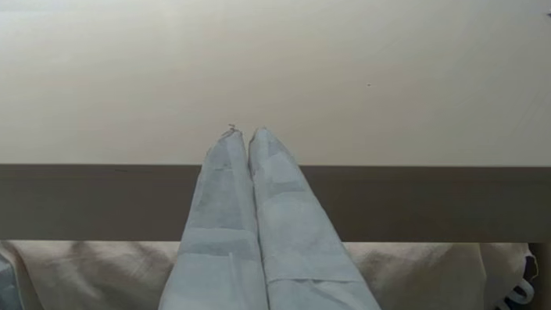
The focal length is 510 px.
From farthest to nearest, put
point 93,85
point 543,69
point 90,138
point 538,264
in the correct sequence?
point 538,264 → point 543,69 → point 93,85 → point 90,138

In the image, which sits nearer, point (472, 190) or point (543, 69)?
point (472, 190)

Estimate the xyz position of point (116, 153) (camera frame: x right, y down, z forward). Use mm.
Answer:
(-111, -1, 344)

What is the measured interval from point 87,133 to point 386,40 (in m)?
0.27

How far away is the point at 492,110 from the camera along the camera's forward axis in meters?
0.41

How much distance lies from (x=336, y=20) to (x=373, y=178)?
0.19 metres

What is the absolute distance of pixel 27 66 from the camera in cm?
40.9

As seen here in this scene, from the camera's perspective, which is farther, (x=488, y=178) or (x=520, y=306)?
(x=520, y=306)

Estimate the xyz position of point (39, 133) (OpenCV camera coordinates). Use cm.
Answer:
(-17.2, -1.6, 35.2)

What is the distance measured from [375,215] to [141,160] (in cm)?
18.0

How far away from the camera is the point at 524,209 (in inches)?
15.90

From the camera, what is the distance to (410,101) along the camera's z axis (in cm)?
41.2

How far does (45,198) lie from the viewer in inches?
14.06

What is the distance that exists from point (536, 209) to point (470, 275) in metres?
0.30

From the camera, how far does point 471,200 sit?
1.284 ft

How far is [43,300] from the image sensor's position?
2.120 ft

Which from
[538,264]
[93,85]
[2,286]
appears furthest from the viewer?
[538,264]

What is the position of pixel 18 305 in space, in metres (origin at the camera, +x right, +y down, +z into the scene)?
(-0.349, 0.205, 0.643)

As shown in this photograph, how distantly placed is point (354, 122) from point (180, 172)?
13.5cm

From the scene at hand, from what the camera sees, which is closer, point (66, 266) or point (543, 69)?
point (543, 69)

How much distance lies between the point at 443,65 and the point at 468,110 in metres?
0.06

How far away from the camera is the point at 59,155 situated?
0.34 meters

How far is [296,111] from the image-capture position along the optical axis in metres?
0.39
